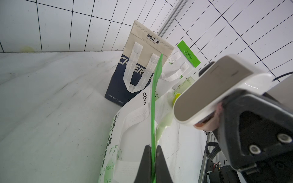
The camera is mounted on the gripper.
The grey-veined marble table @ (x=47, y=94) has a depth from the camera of 280 mm.
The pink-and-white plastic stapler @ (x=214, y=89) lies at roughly 72 mm from the camera.
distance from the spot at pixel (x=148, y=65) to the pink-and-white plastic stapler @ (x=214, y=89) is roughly 248 mm
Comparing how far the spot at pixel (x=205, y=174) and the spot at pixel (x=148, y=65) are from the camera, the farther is the spot at pixel (x=205, y=174).
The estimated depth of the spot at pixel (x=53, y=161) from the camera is 229 mm.
